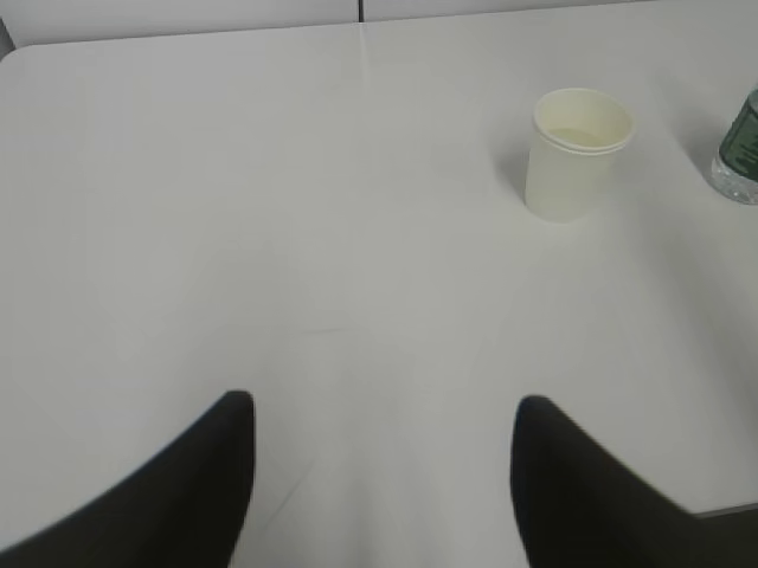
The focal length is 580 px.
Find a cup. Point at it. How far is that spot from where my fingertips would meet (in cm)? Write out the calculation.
Where the fingertips would meet: at (389, 417), depth ≈ 12.0 cm
Cup: at (583, 127), depth ≈ 46.2 cm
Ahead = object depth - fingertip depth = 46.2 - 12.0 = 34.2 cm
Right of the fingertips ≈ 15.9 cm
Down from the fingertips ≈ -14.0 cm
Straight-line distance = sqrt(ahead^2 + right^2 + down^2) = sqrt(34.2^2 + 15.9^2 + (-14.0)^2) = 40.2 cm
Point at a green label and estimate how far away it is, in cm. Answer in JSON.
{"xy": [738, 150], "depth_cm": 47.0}
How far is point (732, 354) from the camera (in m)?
0.394
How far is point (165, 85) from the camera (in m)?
0.587
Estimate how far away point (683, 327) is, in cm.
40.7
